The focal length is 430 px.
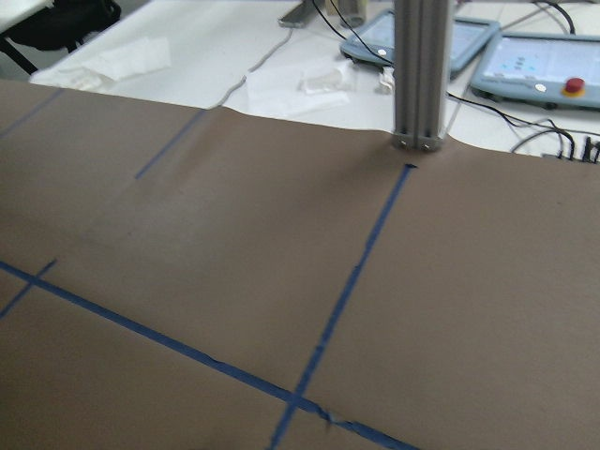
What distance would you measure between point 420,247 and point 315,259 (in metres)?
0.122

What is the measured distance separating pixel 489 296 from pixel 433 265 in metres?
0.065

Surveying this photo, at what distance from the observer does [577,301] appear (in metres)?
0.423

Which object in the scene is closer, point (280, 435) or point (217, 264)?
point (280, 435)

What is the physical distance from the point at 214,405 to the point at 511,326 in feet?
0.979

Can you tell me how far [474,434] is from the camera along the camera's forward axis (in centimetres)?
36.4

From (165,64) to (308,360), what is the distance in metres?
1.012

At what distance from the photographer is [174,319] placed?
1.635 ft

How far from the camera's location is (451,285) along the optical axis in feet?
1.510

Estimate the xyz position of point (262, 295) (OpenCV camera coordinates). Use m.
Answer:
(-0.045, 0.083, 0.496)

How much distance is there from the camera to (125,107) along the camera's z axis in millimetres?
850

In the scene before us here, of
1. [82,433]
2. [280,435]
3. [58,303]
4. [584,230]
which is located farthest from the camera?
[58,303]

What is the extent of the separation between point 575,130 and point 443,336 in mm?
473

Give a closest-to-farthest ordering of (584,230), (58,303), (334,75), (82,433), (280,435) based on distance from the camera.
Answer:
(280,435), (82,433), (584,230), (58,303), (334,75)

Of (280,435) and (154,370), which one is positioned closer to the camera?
(280,435)

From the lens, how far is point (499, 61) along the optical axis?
844mm

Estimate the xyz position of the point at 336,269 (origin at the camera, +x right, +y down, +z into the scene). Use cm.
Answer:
(4.0, 5.3, 50.2)

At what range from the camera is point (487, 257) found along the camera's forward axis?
1.557 feet

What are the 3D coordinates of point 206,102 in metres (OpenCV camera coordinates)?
(-0.219, -0.281, 1.006)

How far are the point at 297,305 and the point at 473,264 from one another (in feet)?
0.647

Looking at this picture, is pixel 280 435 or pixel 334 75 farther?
pixel 334 75

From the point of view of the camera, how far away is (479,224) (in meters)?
0.506

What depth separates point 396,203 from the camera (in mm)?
551
